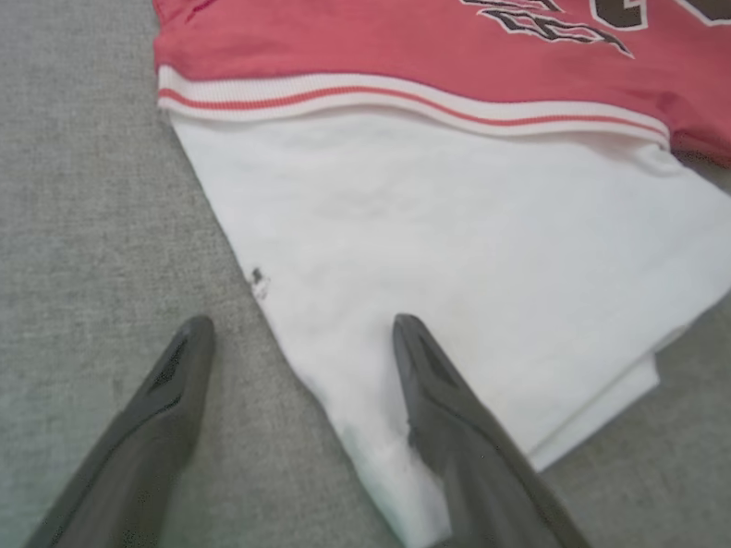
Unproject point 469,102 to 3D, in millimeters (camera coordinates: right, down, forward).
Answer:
(33, -56, 156)

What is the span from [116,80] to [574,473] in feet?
0.53

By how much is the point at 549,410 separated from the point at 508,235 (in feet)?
0.16

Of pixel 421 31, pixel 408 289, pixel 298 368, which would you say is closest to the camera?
pixel 298 368

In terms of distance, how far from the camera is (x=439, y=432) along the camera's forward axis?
82 mm

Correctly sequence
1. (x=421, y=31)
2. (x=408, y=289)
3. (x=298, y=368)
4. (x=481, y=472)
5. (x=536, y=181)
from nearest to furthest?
(x=481, y=472)
(x=298, y=368)
(x=408, y=289)
(x=536, y=181)
(x=421, y=31)

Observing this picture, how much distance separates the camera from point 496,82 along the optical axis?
16.5 centimetres

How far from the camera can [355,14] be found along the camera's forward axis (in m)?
0.17

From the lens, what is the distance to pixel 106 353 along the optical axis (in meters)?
0.09

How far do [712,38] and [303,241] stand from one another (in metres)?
0.22

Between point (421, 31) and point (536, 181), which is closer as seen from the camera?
point (536, 181)

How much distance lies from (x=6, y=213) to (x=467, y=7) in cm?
19.1

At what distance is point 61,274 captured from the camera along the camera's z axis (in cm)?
9.2

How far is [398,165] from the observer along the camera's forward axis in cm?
13.8

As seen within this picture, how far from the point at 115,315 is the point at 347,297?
5.4 cm

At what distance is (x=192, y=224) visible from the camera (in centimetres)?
11.0

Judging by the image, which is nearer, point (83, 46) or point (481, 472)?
point (481, 472)

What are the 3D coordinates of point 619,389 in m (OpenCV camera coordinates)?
(0.059, 0.027, 0.113)

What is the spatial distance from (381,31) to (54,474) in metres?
0.17

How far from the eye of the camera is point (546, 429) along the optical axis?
4.09 inches

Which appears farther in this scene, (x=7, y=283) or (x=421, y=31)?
(x=421, y=31)

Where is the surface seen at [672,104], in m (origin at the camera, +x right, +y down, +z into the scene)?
(0.108, -0.060, 0.175)

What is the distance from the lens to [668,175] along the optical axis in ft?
0.51
